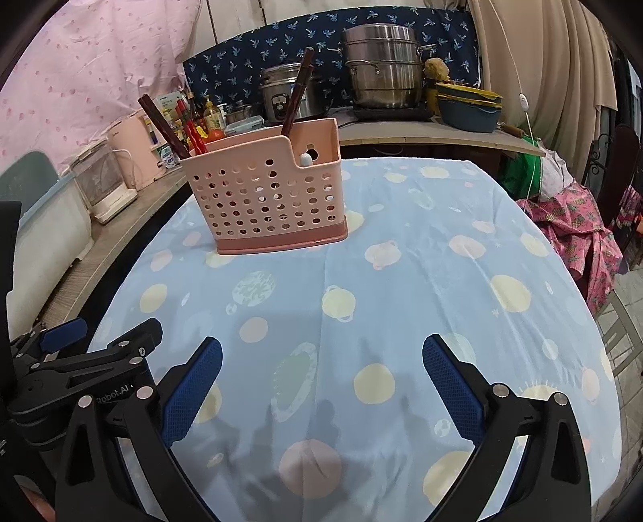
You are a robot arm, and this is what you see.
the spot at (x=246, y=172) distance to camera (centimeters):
24.6
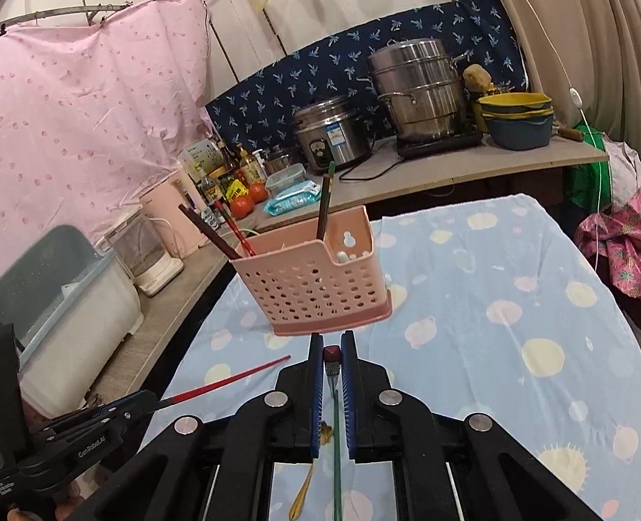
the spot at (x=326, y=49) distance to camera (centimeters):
97.2
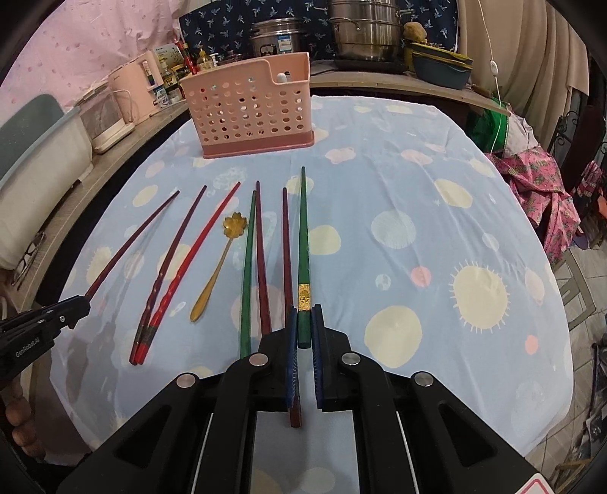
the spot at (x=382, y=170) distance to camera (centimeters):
27.0
